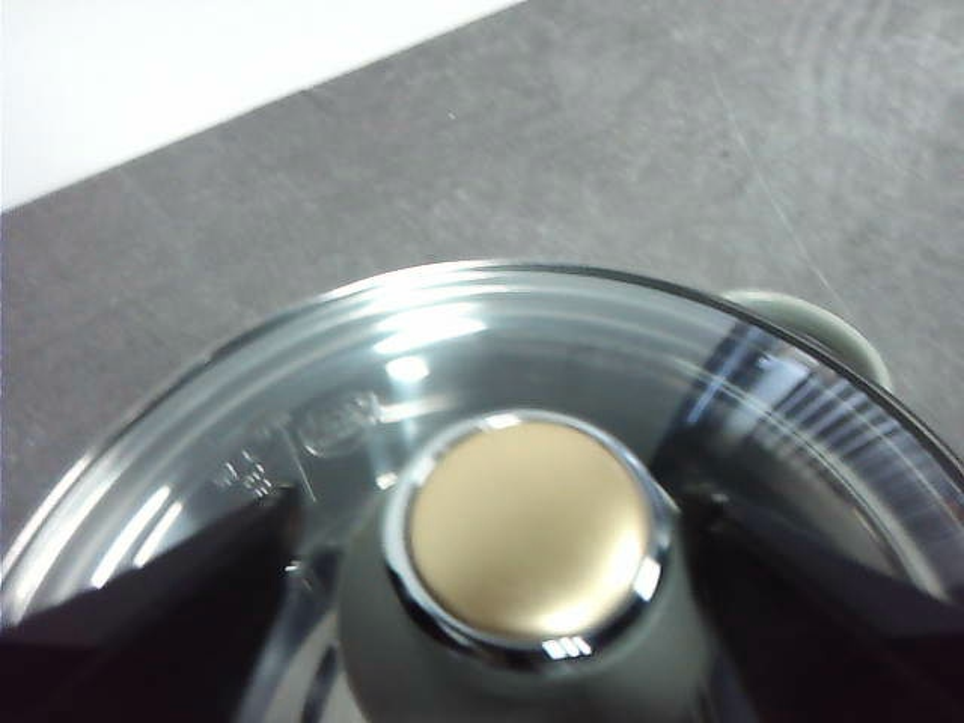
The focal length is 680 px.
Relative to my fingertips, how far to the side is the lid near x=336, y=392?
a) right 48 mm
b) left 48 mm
b)
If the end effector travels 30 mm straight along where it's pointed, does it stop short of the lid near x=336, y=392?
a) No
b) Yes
b)
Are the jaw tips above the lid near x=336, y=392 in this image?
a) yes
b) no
b)
